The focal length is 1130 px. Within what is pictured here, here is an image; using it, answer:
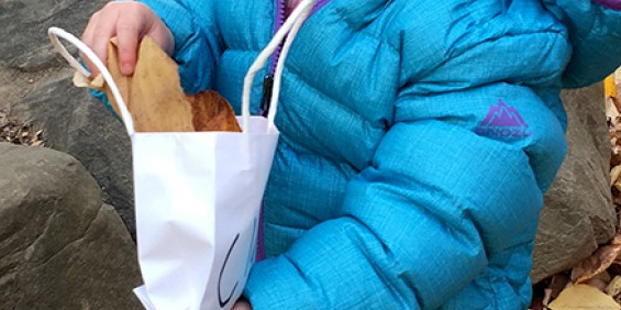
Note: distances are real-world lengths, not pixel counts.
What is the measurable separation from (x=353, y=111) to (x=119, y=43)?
11.2 inches

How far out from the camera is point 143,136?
1.00 m

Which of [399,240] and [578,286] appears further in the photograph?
[578,286]

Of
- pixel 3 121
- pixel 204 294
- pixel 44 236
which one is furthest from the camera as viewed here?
pixel 3 121

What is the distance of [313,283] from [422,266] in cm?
11

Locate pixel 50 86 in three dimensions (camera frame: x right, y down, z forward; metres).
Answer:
(-0.57, -0.15, 2.43)

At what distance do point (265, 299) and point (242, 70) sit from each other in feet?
1.43

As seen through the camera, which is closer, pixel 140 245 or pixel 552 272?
pixel 140 245

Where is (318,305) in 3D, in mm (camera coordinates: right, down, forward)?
(7, 148, 1126)

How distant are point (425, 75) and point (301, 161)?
0.24m

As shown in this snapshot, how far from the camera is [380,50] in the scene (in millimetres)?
1253

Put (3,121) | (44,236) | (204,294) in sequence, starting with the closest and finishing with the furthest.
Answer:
(204,294)
(44,236)
(3,121)

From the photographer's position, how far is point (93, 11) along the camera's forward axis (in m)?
2.58

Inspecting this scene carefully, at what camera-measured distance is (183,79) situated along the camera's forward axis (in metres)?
1.53

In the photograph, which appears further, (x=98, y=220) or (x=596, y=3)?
(x=98, y=220)

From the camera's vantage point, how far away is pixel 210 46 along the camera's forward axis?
155 cm

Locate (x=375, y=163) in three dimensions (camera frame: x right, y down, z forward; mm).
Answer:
(69, 9, 1219)

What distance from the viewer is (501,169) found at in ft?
3.78

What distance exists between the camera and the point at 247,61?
4.82 ft

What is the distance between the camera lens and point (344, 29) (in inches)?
50.8

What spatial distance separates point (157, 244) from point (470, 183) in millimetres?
322

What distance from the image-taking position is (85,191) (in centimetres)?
186

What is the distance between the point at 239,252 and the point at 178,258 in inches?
2.5
